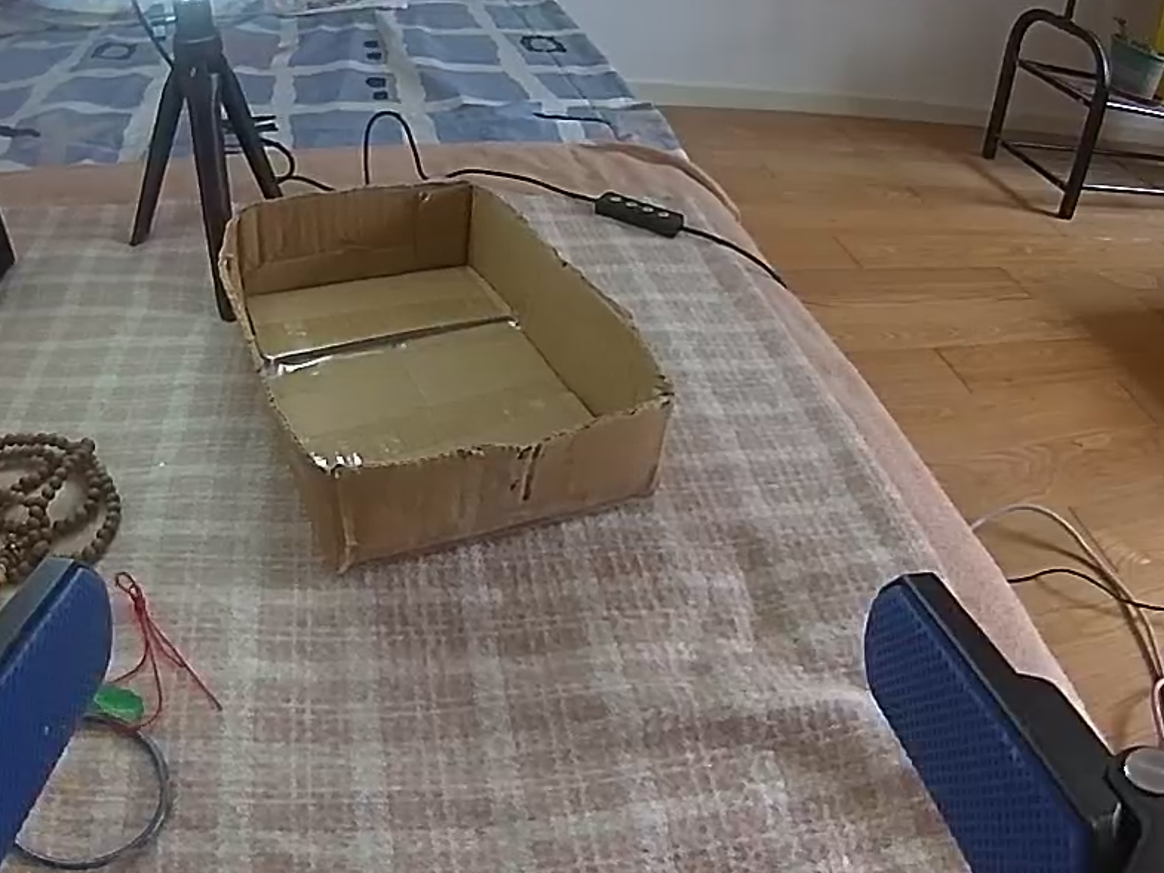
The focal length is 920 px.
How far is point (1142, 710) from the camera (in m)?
0.63
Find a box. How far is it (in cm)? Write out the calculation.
Location: (452, 384)
Edge pixels: (268, 394), (621, 308)
Span in the image = √((621 − 268)² + (394 − 308)²) = 363 px
Real span ≈ 19.4 cm
Depth = focal length × real span ÷ span in the image = 920 × 19.4 ÷ 363 = 49.2 cm
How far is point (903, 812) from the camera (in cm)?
27.9
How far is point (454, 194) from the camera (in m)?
0.59
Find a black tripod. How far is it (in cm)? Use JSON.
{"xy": [205, 89], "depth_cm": 55.0}
